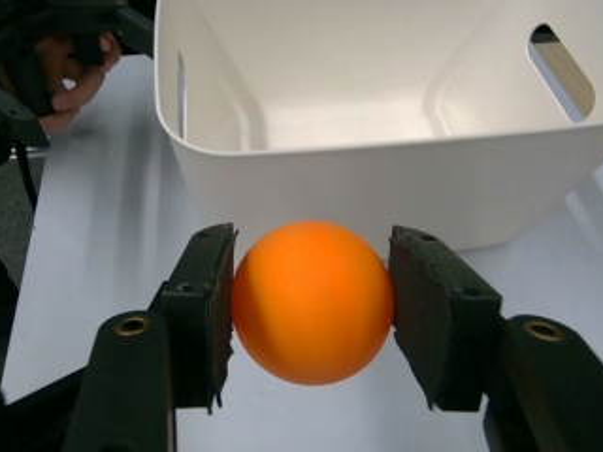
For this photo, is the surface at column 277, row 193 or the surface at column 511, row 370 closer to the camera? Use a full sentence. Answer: In this photo, of the surface at column 277, row 193 and the surface at column 511, row 370, the one closer to the camera is the surface at column 511, row 370.
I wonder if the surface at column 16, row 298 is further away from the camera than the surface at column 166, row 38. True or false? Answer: true
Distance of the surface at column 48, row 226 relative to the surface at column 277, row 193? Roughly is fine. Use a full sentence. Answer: The Euclidean distance from the surface at column 277, row 193 to the surface at column 48, row 226 measures 0.22 m.
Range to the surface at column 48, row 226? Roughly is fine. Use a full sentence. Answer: From the lens, the surface at column 48, row 226 is about 0.31 m away.
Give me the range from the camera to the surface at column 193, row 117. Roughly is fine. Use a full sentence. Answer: The estimated depth of the surface at column 193, row 117 from the camera is 0.28 m.
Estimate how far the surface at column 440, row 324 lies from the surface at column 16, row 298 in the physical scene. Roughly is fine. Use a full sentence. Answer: The segment joining the surface at column 16, row 298 and the surface at column 440, row 324 has a length of 0.62 m.
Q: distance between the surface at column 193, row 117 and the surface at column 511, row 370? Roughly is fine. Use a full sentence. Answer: Measured in 3D, the distance from the surface at column 193, row 117 to the surface at column 511, row 370 is 0.26 m.
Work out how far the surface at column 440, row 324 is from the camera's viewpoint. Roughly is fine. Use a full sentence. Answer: The surface at column 440, row 324 appears at a camera distance of 0.07 m.
